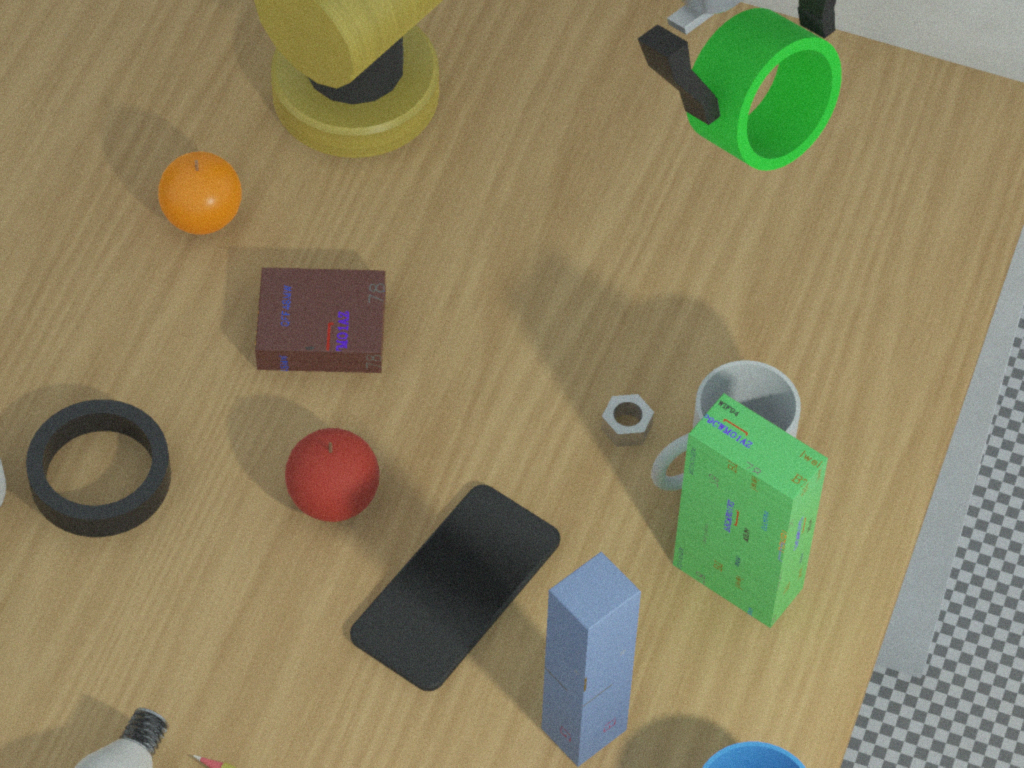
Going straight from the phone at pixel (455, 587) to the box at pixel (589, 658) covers 0.2 m.
